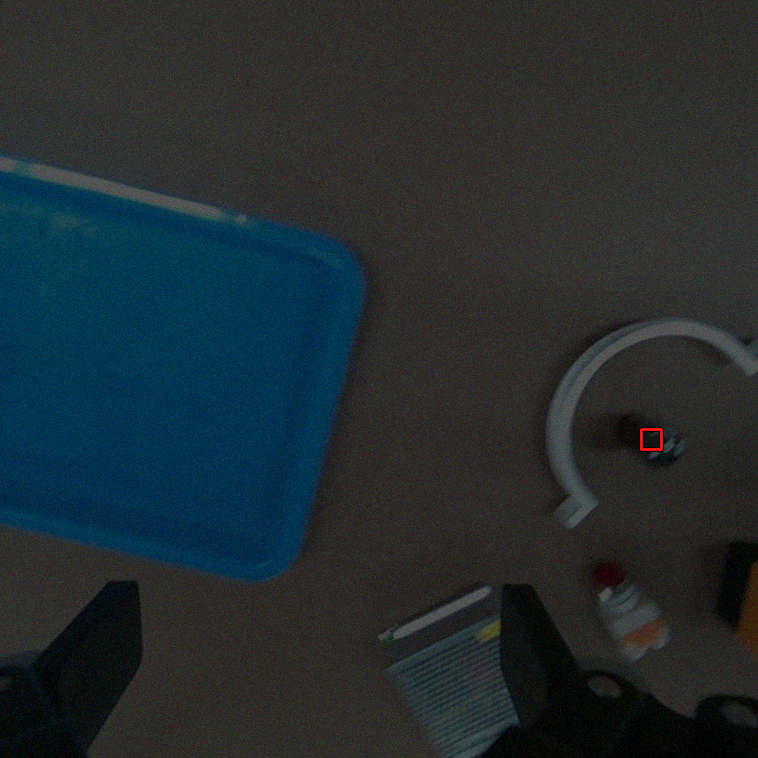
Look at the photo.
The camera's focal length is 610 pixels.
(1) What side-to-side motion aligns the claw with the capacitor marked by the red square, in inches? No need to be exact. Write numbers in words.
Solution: right: nine inches
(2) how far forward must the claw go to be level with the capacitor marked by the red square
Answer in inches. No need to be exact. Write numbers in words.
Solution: eleven inches
